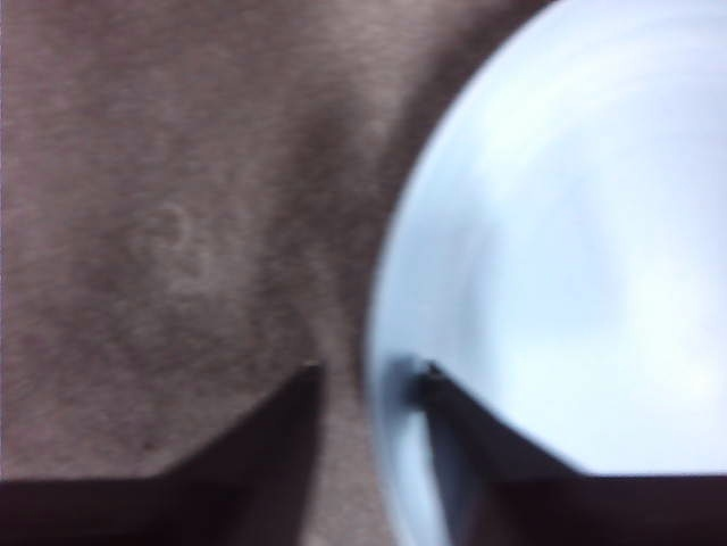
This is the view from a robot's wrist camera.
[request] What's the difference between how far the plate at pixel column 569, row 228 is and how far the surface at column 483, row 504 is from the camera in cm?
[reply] 4.2
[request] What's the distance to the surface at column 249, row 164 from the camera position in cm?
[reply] 13.2
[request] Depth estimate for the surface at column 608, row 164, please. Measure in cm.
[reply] 14.1
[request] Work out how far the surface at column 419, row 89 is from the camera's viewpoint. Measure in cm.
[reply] 13.7
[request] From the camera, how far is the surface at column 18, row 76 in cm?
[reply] 12.3
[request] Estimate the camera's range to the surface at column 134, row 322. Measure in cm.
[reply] 13.0
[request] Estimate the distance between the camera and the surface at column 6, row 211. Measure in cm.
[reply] 12.4
